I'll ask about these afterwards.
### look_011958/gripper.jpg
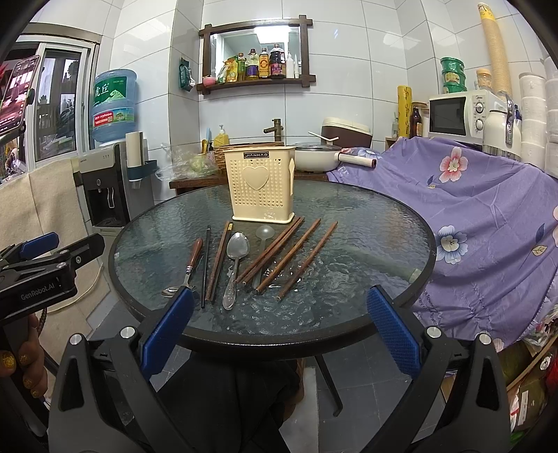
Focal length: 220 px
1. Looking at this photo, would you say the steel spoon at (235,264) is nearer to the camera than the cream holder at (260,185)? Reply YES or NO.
YES
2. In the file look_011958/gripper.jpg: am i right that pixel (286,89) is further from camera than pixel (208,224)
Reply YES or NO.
YES
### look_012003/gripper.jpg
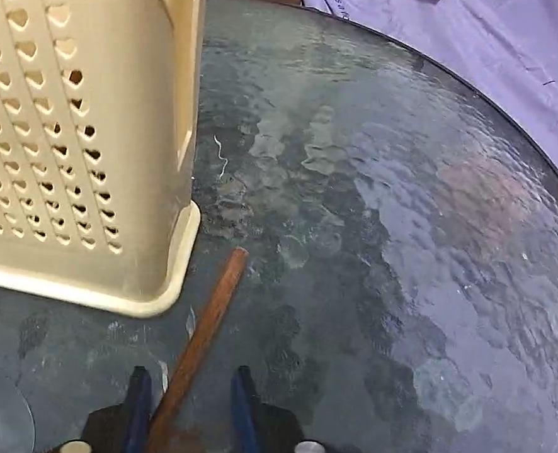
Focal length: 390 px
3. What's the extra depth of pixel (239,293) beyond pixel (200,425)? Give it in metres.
0.038 m
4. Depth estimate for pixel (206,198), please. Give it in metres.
0.184 m
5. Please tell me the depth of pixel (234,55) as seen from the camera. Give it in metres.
0.309 m
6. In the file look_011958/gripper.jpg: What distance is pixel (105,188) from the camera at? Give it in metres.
0.785 m
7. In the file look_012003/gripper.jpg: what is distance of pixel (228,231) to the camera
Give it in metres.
0.172 m
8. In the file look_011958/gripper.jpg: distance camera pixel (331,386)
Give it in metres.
0.587 m
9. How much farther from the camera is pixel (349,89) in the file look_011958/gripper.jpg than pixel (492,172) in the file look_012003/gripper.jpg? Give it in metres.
0.888 m
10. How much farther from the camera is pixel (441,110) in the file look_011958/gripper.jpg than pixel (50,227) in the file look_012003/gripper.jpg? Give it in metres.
0.615 m
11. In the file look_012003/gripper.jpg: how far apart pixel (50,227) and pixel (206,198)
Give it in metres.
0.089 m
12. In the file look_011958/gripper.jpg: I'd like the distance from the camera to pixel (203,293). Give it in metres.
0.248 m
